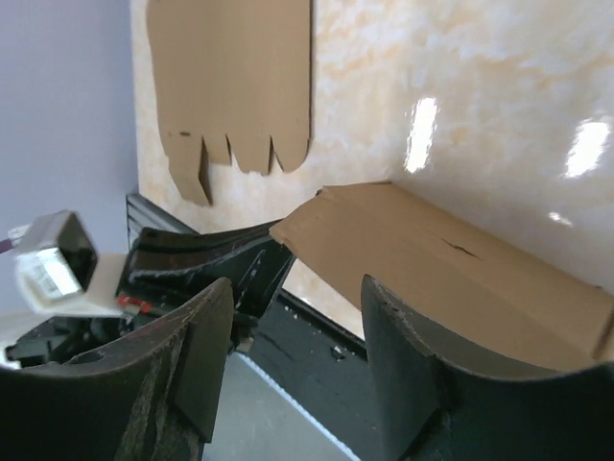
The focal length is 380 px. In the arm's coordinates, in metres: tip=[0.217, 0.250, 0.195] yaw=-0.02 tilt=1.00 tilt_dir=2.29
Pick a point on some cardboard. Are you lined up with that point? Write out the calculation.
Cardboard: pixel (465, 279)
Where the gripper would land if it went straight down: (416, 247)
Gap right in the picture ≈ 0.029 m
Gap up in the picture ≈ -0.011 m
Picture right, in the arm's axes = (cos(yaw), sin(yaw)) = (cos(-0.02), sin(-0.02)) = (1.000, -0.020)
Picture up, in the arm's axes = (-sin(yaw), cos(yaw)) = (0.020, 1.000)
Move = gap right × picture right + gap up × picture up = 0.029 × (1.000, -0.020) + (-0.011) × (0.020, 1.000) = (0.029, -0.012) m
Goal = tip + move = (0.217, 0.250) + (0.029, -0.012) = (0.246, 0.238) m
Length of the move = √(0.029² + (-0.012)²) = 0.031 m
Lined up (within 0.02 m)? 0.031 ≥ 0.02, so no
